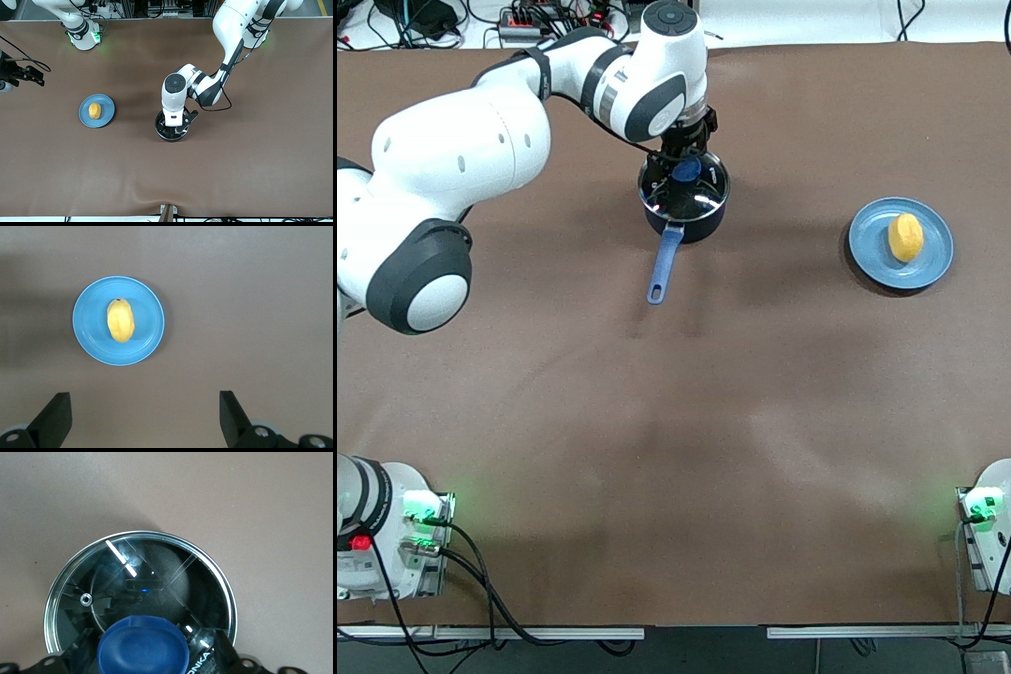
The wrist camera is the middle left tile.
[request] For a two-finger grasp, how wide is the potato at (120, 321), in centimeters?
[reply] 5.3 centimeters
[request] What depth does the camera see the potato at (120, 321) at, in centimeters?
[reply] 49.6 centimeters
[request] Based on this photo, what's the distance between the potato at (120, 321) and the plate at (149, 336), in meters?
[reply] 0.089 meters
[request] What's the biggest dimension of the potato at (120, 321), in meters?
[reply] 0.088 meters
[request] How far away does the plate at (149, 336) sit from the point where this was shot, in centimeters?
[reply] 55.7 centimeters
